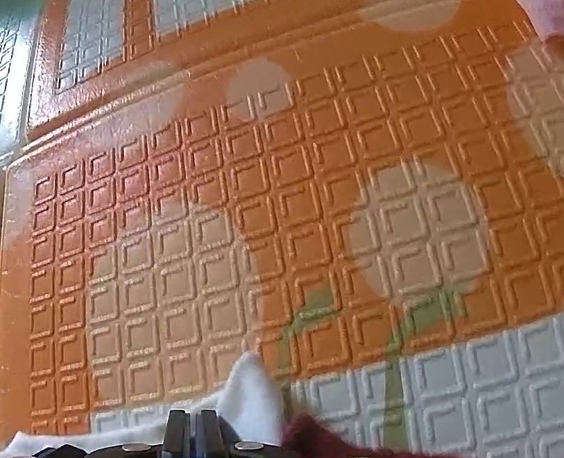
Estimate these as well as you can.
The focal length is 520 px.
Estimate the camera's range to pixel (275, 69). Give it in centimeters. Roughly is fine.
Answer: 21
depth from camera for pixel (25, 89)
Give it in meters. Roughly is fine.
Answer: 0.29
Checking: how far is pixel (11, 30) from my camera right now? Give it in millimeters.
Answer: 332
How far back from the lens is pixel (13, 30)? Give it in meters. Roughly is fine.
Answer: 0.33
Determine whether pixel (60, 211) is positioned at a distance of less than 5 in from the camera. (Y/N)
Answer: N
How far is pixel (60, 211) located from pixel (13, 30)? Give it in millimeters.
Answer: 202
